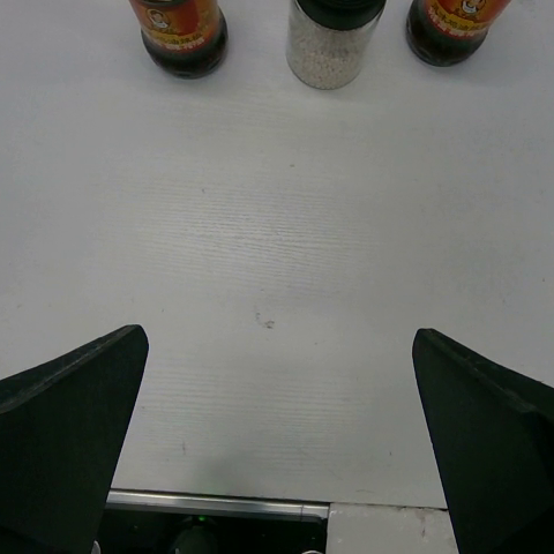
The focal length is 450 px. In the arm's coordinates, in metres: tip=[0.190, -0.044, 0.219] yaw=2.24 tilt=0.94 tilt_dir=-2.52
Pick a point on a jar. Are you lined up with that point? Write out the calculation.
Jar: pixel (330, 31)
Going straight down, the gripper lands at: (270, 319)
Offset right in the picture: about 0.036 m
Offset up in the picture: about 0.187 m
Picture right, in the arm's axes = (cos(yaw), sin(yaw)) = (cos(2.24), sin(2.24)) = (-0.620, 0.784)
Picture up, in the arm's axes = (-sin(yaw), cos(yaw)) = (-0.784, -0.620)
Move = offset right * picture right + offset up * picture up = 0.036 * (-0.620, 0.784) + 0.187 * (-0.784, -0.620) = (-0.169, -0.088) m
New position = tip + move = (0.190, -0.044) + (-0.169, -0.088) = (0.021, -0.132) m
Distance to move = sqrt((-0.169)^2 + (-0.088)^2) = 0.191 m
Lined up (within 0.02 m)? 0.191 >= 0.02, so no
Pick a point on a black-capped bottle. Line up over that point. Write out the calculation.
Black-capped bottle: pixel (446, 29)
Going straight down, the gripper lands at: (270, 319)
Offset right in the picture: about 0.126 m
Offset up in the picture: about 0.216 m
Picture right, in the arm's axes = (cos(yaw), sin(yaw)) = (cos(2.24), sin(2.24)) = (-0.620, 0.784)
Picture up, in the arm's axes = (-sin(yaw), cos(yaw)) = (-0.784, -0.620)
Move = offset right * picture right + offset up * picture up = 0.126 * (-0.620, 0.784) + 0.216 * (-0.784, -0.620) = (-0.247, -0.035) m
New position = tip + move = (0.190, -0.044) + (-0.247, -0.035) = (-0.057, -0.079) m
Distance to move = sqrt((-0.247)^2 + (-0.035)^2) = 0.249 m
Lined up before moving (within 0.02 m)? 0.249 >= 0.02, so no
